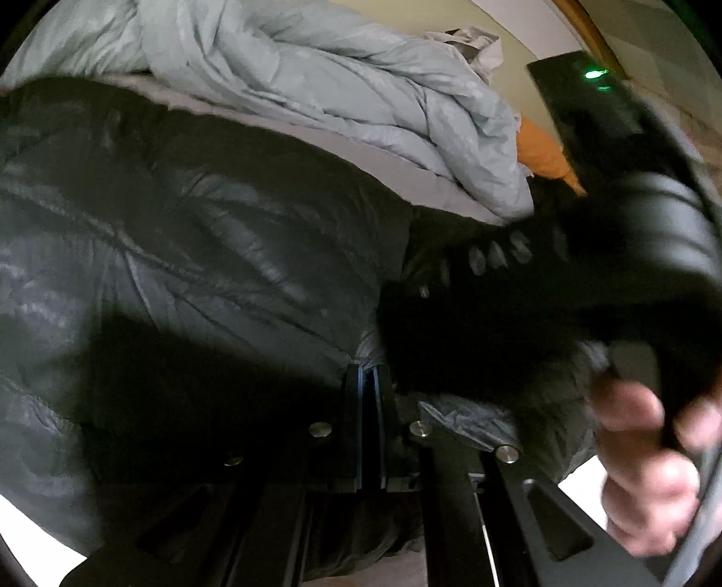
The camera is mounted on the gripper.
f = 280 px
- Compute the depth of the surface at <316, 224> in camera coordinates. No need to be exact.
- It's about 12 centimetres away.
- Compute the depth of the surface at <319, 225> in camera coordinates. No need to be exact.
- It's about 12 centimetres away.
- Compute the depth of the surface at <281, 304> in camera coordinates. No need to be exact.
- It's about 10 centimetres away.
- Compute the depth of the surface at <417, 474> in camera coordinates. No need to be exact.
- It's about 6 centimetres away.
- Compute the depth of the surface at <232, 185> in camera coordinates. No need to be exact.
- It's about 10 centimetres away.
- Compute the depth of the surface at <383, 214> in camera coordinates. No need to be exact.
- It's about 15 centimetres away.
